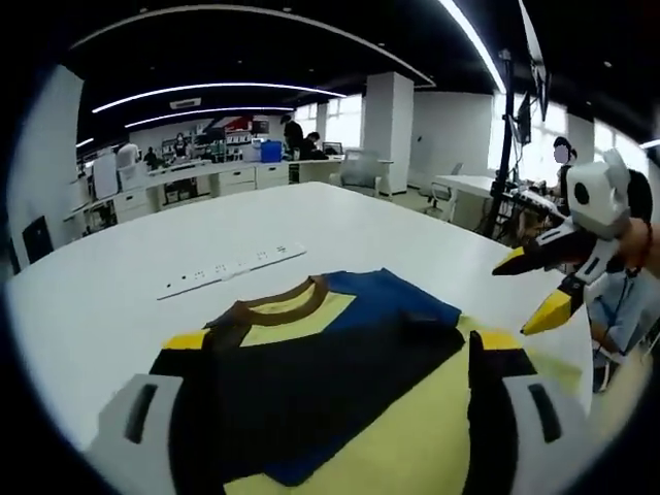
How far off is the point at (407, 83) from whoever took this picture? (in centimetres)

334 cm

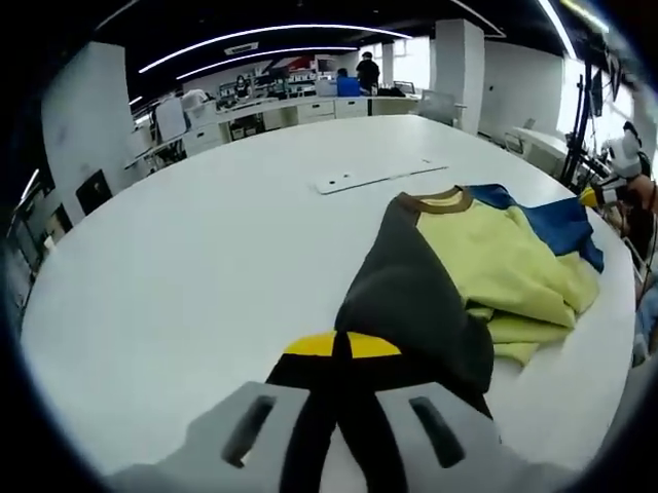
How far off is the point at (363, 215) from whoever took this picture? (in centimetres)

29 cm

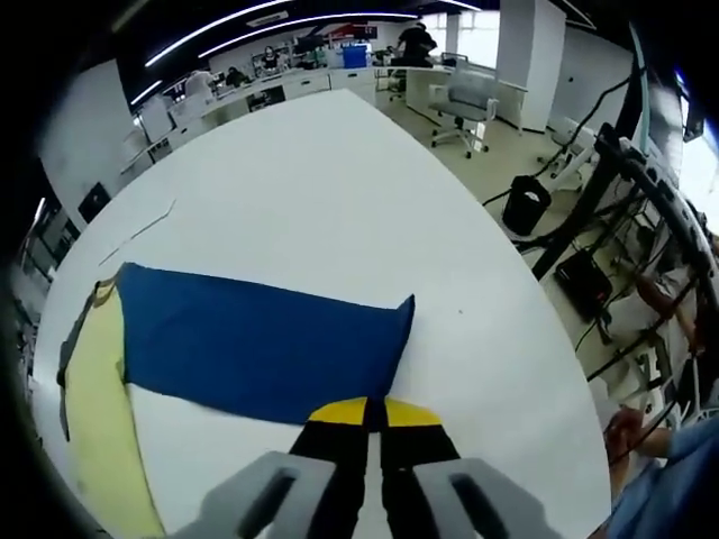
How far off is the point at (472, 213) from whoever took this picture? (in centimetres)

24 cm

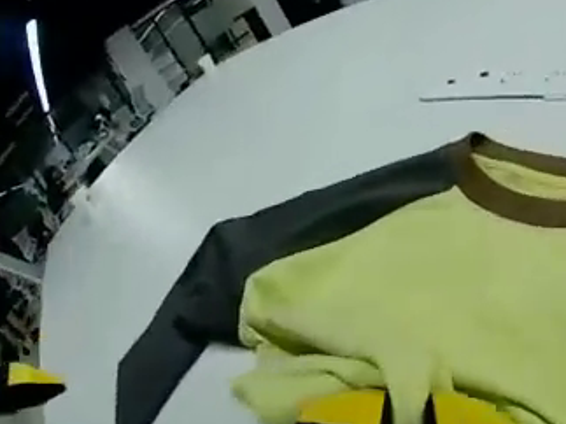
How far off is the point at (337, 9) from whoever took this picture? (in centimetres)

227 cm

